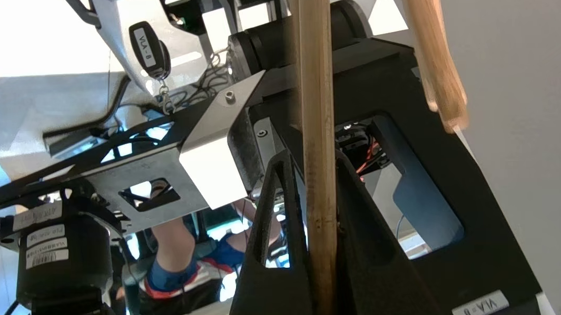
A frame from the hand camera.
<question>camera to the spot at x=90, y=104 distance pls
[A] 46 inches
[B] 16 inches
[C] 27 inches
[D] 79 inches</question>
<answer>A</answer>
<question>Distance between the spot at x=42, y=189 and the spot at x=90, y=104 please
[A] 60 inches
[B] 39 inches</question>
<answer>B</answer>
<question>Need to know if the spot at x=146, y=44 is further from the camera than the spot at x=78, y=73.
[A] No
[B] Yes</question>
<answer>A</answer>
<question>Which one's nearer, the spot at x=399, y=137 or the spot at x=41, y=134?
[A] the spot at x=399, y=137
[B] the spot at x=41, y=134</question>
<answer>A</answer>
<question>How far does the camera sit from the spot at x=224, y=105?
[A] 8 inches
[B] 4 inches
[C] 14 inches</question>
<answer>C</answer>
